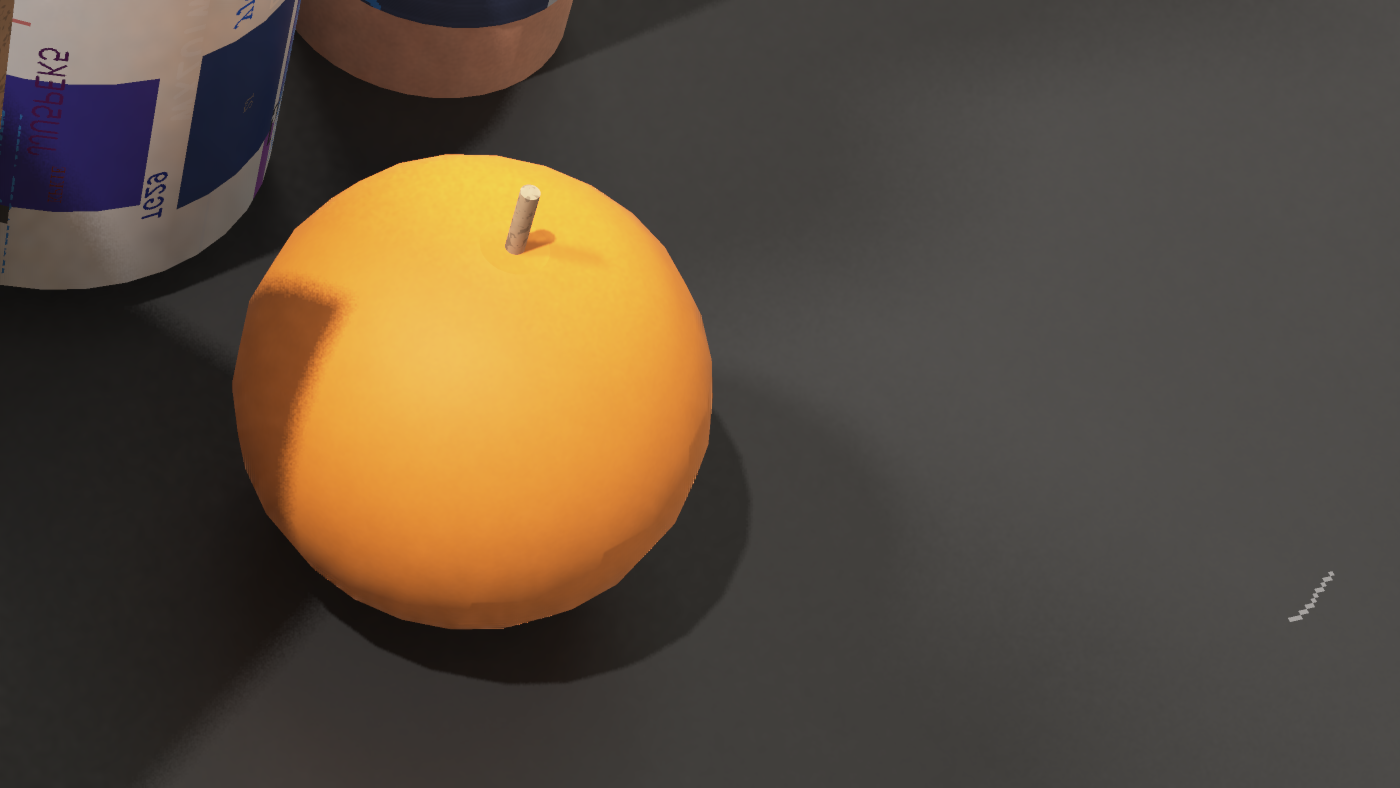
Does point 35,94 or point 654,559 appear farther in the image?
point 654,559

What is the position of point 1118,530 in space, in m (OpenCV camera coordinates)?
(0.060, 0.019, 0.503)

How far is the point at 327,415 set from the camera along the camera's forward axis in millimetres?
429

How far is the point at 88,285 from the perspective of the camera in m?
0.48

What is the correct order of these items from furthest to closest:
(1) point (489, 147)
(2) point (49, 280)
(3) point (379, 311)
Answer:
(1) point (489, 147) > (2) point (49, 280) > (3) point (379, 311)

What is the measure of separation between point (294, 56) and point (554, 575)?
0.397 ft

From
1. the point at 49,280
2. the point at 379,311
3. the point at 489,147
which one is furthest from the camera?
the point at 489,147

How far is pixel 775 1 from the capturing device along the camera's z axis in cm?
55.6

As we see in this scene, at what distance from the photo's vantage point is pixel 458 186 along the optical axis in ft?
1.45

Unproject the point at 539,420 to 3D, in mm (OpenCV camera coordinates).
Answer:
(-19, 3, 427)

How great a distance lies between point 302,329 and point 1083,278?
14.7cm

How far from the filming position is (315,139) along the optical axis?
1.691ft

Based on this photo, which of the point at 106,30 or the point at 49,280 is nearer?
the point at 106,30

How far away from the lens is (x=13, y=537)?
1.506 ft

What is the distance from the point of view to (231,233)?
19.70 inches

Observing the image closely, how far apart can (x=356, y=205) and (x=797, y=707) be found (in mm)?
91

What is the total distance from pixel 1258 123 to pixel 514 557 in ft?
0.60

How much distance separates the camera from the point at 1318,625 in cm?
50.0

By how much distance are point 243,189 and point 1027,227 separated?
0.403ft

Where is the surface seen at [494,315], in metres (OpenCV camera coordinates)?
(-0.025, -0.010, 0.428)

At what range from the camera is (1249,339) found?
20.99 inches

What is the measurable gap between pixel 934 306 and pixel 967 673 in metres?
0.07
